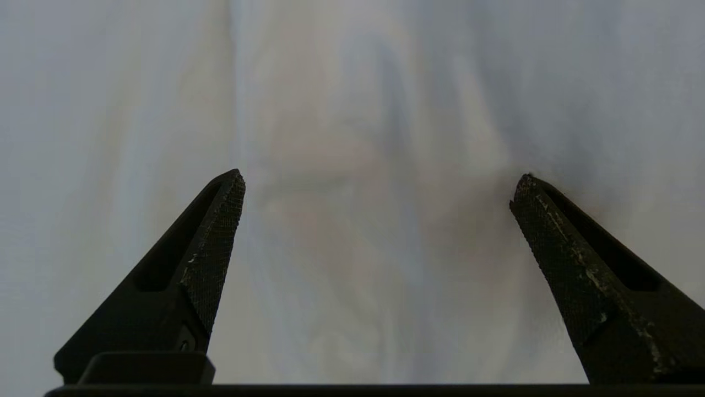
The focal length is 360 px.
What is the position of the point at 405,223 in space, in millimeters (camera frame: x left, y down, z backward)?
(-21, 10, -148)

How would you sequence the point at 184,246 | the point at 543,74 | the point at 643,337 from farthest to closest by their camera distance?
1. the point at 543,74
2. the point at 184,246
3. the point at 643,337

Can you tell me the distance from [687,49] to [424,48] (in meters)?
0.100

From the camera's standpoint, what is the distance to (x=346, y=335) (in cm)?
15.4

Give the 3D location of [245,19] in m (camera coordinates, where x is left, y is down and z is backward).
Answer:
(0.046, -0.076, -0.148)

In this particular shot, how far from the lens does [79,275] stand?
0.528 ft

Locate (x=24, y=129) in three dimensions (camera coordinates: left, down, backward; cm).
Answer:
(14.6, -3.1, -15.5)

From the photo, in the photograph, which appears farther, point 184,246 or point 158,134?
point 158,134

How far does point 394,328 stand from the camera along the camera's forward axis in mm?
153

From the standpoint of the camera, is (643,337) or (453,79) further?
(453,79)

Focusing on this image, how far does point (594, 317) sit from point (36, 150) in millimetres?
215

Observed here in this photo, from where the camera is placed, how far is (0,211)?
0.513 ft

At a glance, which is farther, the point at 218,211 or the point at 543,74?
the point at 543,74

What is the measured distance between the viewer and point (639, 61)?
0.137 m

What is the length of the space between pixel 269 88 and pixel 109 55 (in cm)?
7.2

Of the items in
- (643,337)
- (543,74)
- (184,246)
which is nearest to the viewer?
(643,337)

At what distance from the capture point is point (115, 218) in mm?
154

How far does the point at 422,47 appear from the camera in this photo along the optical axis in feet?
0.469

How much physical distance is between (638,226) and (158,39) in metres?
0.215

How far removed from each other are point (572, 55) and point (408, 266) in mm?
106

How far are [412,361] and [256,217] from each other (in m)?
0.092

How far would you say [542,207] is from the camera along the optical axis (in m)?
0.108

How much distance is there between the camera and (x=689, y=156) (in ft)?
0.453
